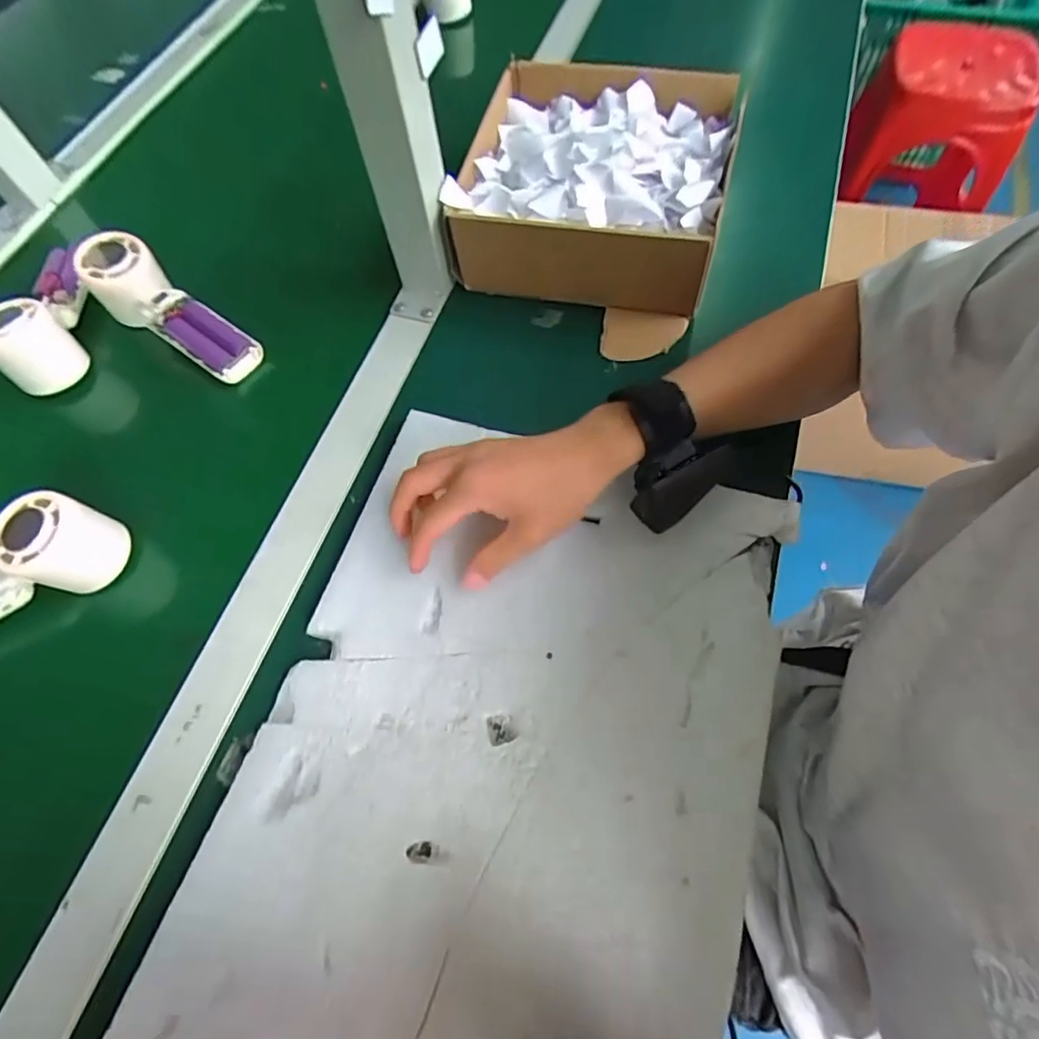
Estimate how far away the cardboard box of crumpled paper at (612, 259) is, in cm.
48.7
